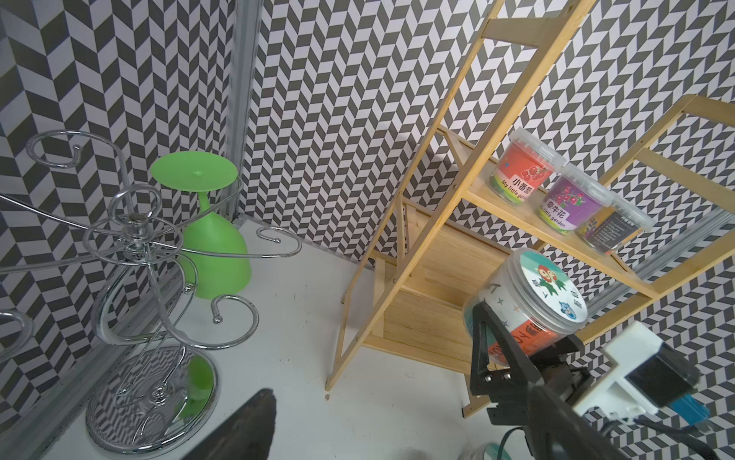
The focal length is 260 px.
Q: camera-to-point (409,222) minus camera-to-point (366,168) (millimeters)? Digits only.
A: -184
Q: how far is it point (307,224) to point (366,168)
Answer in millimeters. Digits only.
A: 236
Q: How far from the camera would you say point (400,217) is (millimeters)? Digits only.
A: 414
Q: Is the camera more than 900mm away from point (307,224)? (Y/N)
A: N.
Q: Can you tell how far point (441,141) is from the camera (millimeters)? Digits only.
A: 613
